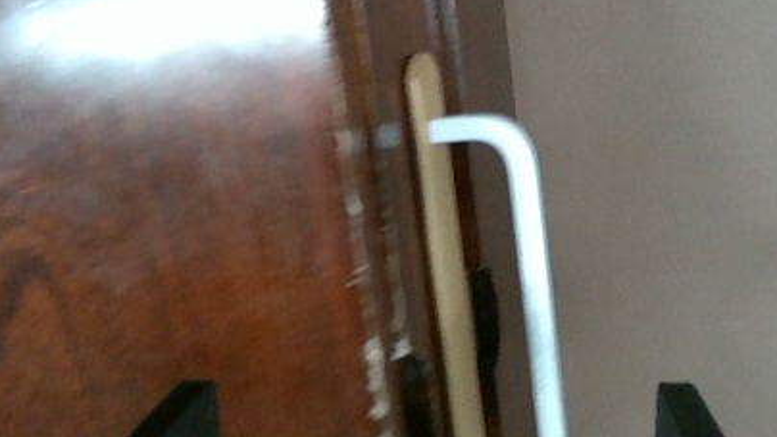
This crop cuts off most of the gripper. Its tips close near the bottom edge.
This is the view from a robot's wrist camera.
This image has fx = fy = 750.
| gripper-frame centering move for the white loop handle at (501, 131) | Right by 1.6 cm / up by 5.9 cm. |
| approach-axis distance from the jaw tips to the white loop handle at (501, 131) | 6.6 cm. |
